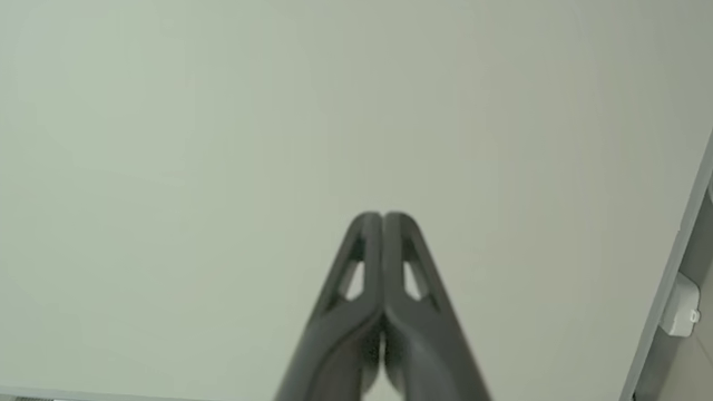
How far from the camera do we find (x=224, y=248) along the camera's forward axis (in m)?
0.837

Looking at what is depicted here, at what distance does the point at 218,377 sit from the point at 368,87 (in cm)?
58.6

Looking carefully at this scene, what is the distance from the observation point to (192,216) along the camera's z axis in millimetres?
812

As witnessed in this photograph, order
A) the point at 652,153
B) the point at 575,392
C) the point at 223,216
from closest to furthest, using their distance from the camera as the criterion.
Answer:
the point at 652,153
the point at 223,216
the point at 575,392

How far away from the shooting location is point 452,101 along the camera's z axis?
70.7cm

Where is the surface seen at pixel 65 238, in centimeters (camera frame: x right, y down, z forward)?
(-44.0, 5.9, 84.3)

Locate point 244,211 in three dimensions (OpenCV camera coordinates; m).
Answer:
(-0.163, 0.016, 0.804)

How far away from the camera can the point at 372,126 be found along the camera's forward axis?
72.9 centimetres

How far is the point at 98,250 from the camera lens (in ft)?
2.789

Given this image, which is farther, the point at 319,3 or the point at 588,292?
the point at 588,292

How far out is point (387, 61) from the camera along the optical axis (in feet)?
2.253

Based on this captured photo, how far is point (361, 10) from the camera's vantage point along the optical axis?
2.164ft

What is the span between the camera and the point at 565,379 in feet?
3.057

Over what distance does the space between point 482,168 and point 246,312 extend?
44.4 centimetres

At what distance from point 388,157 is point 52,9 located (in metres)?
0.454

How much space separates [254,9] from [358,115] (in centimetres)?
18.2

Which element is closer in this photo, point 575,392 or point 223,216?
point 223,216

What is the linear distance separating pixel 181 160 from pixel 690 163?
70.8 centimetres

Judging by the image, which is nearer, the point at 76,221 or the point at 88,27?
the point at 88,27

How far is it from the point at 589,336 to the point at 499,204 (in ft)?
1.013

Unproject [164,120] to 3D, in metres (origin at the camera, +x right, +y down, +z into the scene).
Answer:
(-0.257, -0.106, 0.743)

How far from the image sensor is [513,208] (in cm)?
77.6

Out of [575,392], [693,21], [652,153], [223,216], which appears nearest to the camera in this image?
[693,21]
